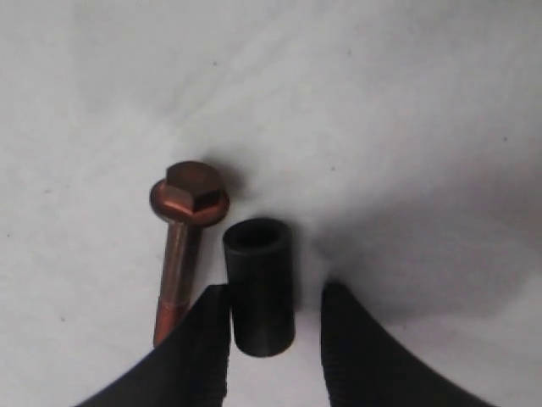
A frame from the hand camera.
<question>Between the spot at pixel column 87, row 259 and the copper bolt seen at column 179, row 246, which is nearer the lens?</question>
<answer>The copper bolt seen at column 179, row 246.</answer>
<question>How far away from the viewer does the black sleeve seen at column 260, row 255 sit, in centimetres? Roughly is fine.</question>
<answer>Roughly 10 cm.</answer>
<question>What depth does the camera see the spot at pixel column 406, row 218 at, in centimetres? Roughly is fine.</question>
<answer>Roughly 10 cm.</answer>
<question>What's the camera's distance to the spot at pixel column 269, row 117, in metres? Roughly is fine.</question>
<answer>Roughly 0.10 m.</answer>
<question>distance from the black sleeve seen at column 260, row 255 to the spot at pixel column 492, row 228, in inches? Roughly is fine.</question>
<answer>Roughly 2 in.</answer>
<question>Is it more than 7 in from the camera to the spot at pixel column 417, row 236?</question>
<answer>No.</answer>
